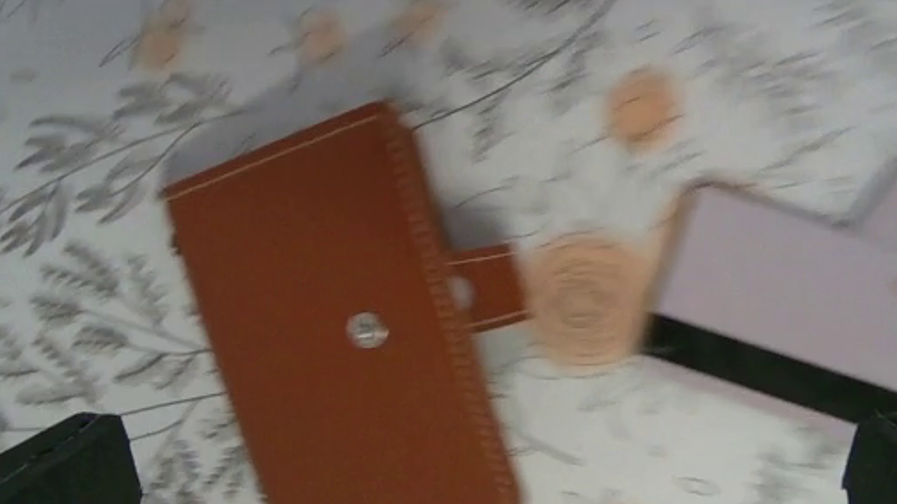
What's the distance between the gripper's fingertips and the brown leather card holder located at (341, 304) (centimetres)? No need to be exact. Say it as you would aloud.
Ten centimetres.
